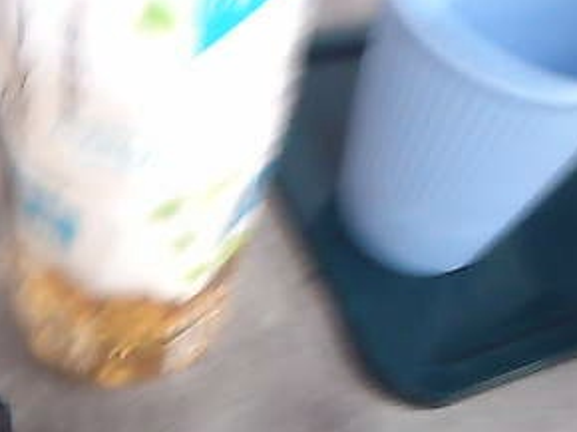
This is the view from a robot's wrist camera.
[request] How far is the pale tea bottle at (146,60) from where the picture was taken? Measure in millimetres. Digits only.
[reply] 164
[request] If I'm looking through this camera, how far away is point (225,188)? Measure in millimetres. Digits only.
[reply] 204
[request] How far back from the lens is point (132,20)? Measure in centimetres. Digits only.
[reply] 15.7
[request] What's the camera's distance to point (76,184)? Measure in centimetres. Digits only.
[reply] 19.8
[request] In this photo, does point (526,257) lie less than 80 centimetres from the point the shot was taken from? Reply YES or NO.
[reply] YES
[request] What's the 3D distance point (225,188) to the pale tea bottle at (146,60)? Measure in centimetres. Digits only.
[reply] 4.7
